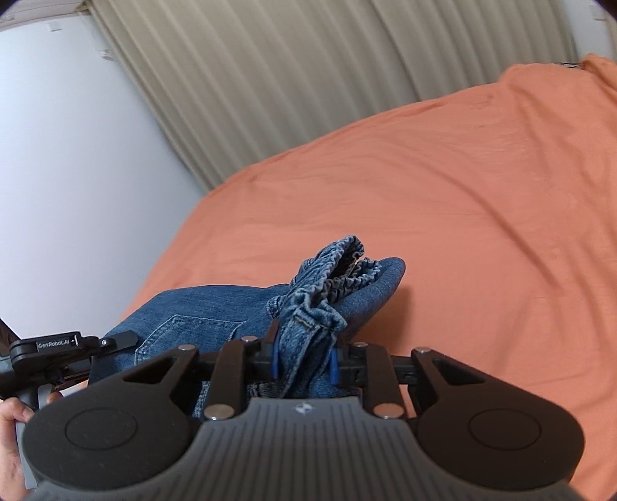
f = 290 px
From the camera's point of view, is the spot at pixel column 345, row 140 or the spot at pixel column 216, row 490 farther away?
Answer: the spot at pixel column 345, row 140
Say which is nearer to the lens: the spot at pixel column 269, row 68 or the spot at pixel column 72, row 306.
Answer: the spot at pixel column 72, row 306
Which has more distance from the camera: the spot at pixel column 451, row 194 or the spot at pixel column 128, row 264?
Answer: the spot at pixel column 128, row 264
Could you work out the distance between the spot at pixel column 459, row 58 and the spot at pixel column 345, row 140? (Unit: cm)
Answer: 86.6 centimeters
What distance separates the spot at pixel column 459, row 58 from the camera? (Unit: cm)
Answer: 95.5 centimeters
